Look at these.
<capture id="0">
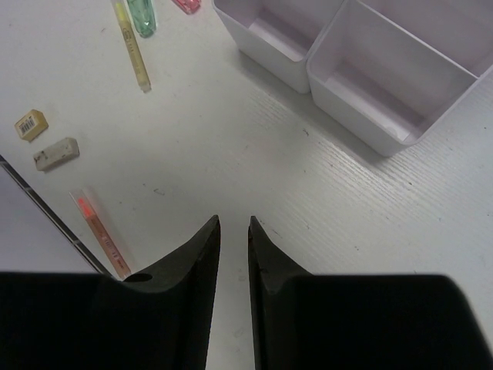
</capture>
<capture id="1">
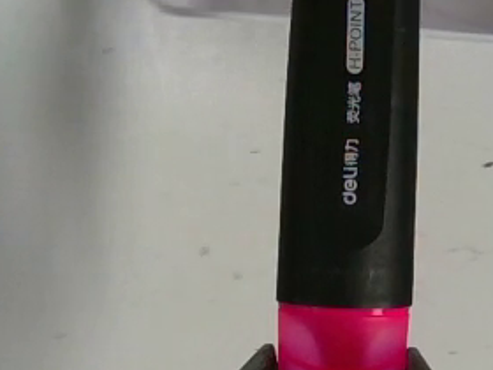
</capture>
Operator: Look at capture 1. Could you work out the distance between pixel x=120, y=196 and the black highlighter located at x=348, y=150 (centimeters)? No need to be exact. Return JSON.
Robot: {"estimate_cm": 18}
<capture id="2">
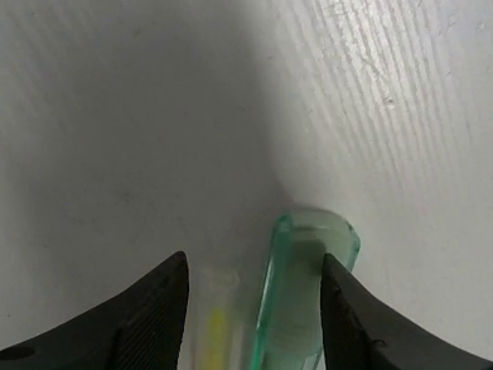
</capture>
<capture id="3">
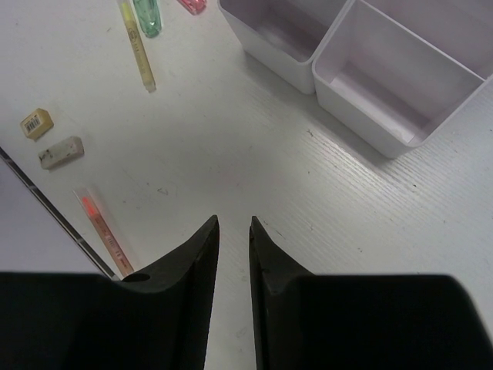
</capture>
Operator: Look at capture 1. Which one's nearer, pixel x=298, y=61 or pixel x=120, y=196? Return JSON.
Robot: {"estimate": "pixel x=298, y=61"}
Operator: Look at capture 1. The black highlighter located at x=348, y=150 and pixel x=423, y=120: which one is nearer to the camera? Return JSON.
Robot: {"estimate": "black highlighter located at x=348, y=150"}
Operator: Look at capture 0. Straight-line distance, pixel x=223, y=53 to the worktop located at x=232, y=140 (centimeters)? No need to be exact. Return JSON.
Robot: {"estimate_cm": 9}
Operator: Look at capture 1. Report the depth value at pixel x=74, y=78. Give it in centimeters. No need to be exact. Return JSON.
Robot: {"estimate_cm": 29}
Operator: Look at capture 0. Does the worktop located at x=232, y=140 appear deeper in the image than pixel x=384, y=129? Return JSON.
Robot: {"estimate": true}
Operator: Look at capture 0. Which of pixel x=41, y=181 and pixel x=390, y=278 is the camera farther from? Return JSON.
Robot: {"estimate": "pixel x=41, y=181"}
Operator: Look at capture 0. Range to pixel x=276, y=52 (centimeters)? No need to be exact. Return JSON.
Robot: {"estimate_cm": 23}
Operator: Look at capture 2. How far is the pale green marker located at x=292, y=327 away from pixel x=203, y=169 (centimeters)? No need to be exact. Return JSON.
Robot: {"estimate_cm": 6}
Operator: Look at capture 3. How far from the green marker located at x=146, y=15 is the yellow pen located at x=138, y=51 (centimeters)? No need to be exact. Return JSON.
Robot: {"estimate_cm": 4}
